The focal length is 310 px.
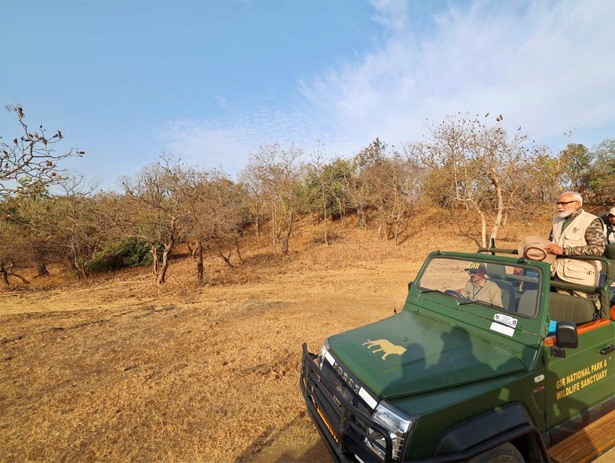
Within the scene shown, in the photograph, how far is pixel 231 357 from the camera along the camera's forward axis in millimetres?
4988

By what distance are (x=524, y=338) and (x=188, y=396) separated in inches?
147

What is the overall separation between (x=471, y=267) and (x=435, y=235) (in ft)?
70.1

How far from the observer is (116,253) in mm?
19016

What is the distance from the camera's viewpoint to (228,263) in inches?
588

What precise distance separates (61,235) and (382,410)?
19.4m

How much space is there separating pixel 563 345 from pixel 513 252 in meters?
1.36

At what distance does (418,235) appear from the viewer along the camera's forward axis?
2348 cm

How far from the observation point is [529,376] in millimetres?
2195

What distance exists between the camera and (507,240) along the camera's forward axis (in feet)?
62.8

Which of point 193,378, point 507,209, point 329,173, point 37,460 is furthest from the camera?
point 329,173

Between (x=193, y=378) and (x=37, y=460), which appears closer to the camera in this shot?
(x=37, y=460)

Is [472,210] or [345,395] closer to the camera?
[345,395]

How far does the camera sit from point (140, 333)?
20.7 ft

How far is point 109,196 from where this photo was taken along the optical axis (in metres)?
18.1

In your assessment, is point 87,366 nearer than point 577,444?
No

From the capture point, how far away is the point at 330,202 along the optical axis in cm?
3088

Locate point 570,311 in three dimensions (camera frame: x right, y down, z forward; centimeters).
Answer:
(252, 77, 295)

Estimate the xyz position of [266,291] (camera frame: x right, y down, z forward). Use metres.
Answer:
(-1.35, 1.97, 10.10)

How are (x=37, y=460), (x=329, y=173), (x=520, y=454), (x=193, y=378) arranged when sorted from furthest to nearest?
1. (x=329, y=173)
2. (x=193, y=378)
3. (x=37, y=460)
4. (x=520, y=454)

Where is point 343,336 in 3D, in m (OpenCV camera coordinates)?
(0.35, 1.00, 2.92)

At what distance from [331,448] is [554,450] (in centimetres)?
181

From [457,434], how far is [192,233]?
39.4ft
